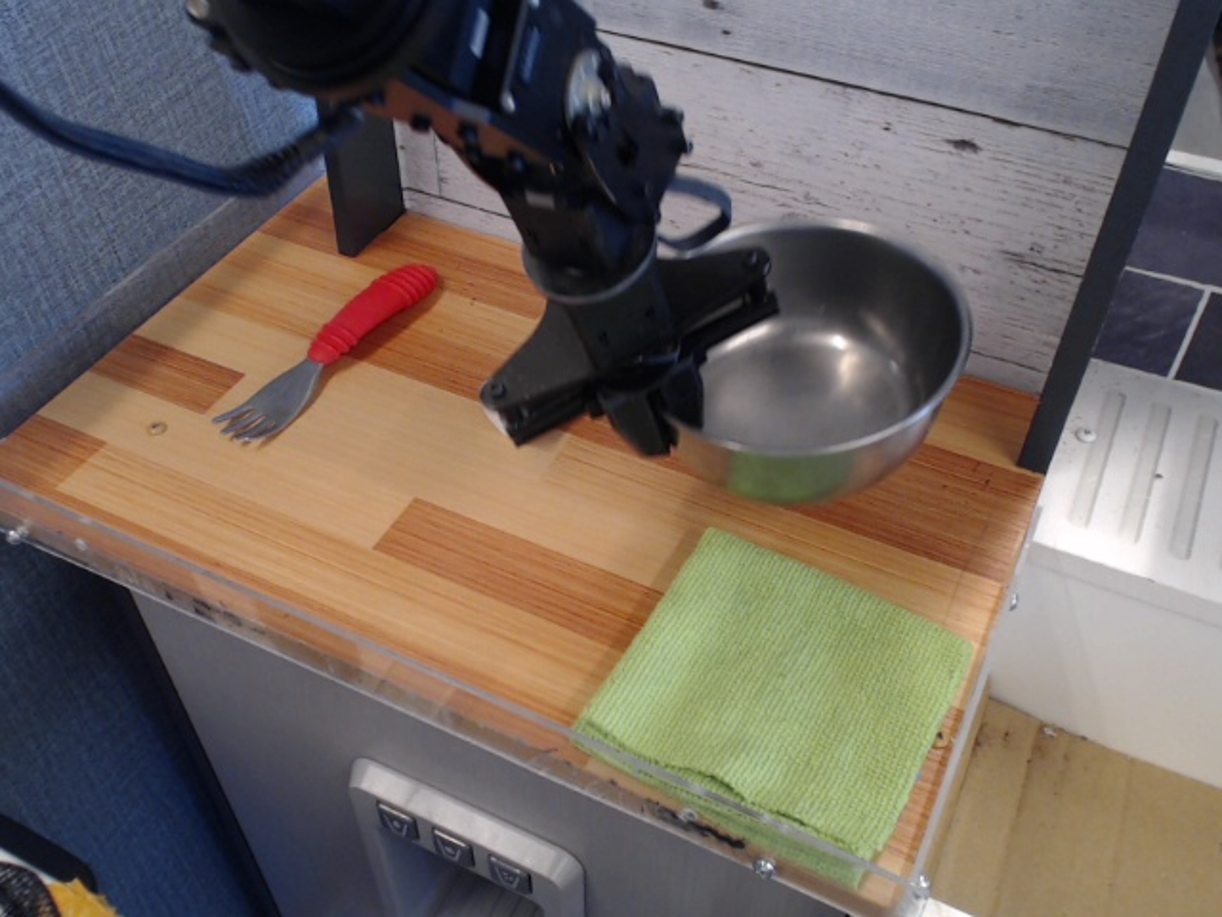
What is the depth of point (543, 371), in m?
0.38
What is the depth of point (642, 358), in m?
0.37
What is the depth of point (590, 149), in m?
0.28
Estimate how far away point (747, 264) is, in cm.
37.4
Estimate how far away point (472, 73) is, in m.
0.24
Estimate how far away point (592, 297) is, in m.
0.33
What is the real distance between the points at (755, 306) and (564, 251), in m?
0.09
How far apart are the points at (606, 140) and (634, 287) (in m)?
0.07
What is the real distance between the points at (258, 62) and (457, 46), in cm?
4.0
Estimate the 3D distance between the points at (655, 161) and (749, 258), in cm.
7.2
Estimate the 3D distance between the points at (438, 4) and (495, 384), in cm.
18.5
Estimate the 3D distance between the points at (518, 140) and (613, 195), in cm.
4.3
